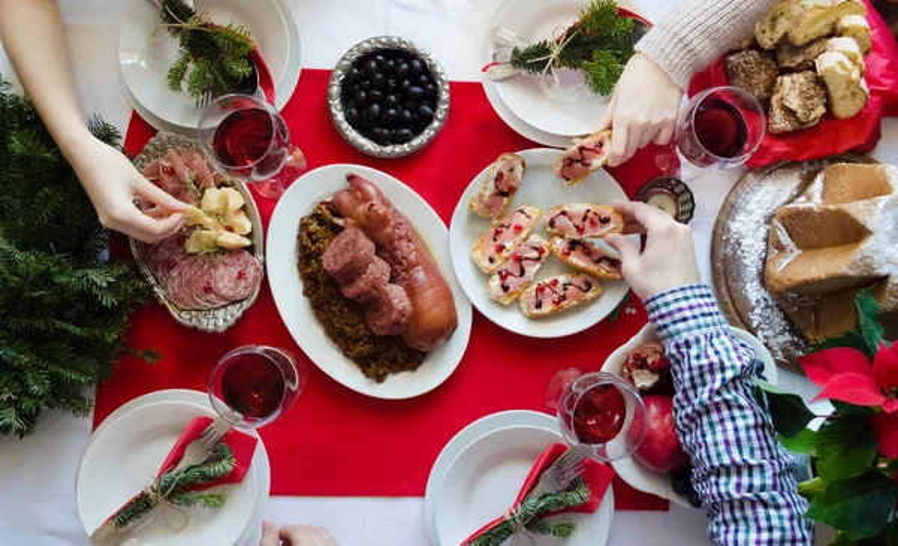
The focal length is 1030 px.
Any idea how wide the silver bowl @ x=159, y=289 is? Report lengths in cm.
I'd say 16.9 cm.

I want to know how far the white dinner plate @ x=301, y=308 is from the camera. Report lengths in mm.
Roughly 1386 mm from the viewpoint.

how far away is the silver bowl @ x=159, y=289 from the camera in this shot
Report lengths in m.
That's 1.339 m.

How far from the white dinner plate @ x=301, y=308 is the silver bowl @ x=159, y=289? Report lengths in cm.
I'd say 18.6 cm.

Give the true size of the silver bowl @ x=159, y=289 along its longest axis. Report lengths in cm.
It's 26.5 cm long.

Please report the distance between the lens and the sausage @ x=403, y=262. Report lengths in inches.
Approximately 53.8 in.

